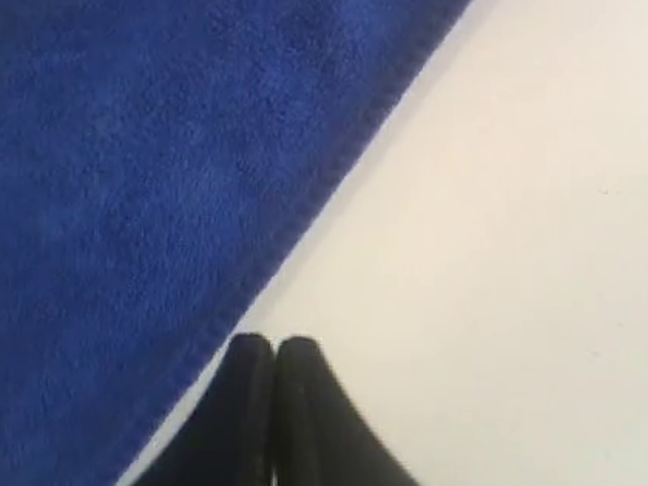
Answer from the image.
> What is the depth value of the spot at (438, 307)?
roughly 21.0 cm
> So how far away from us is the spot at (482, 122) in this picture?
roughly 20.4 cm
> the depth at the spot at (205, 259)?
roughly 19.5 cm
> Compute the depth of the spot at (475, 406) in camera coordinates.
roughly 21.5 cm
